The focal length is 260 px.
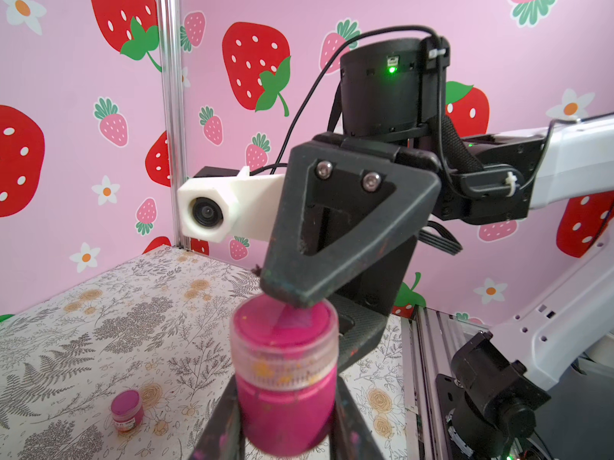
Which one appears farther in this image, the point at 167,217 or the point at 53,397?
the point at 167,217

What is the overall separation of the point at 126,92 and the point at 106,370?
1.737 feet

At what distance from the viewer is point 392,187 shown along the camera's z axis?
9.0cm

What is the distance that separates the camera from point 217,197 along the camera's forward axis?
0.13m

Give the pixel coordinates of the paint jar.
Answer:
[284, 413]

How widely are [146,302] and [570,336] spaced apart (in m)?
0.66

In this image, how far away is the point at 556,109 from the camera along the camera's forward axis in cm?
45.7

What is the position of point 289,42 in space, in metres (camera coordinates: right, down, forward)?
(-0.039, -0.366, 0.548)

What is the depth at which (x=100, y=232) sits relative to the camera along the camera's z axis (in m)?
0.57

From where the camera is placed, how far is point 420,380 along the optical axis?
457mm

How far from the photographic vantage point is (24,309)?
46.2 cm

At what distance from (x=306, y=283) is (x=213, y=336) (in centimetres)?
46.7

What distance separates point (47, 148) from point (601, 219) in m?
1.01

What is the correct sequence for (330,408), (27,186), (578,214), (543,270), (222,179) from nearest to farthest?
(330,408), (222,179), (27,186), (578,214), (543,270)

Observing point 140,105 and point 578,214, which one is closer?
point 578,214

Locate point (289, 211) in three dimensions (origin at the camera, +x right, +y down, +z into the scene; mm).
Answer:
(-6, -6, 85)

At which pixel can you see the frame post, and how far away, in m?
(170, 119), 0.670 m

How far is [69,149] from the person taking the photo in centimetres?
48.4

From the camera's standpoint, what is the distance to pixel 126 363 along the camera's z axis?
1.287ft
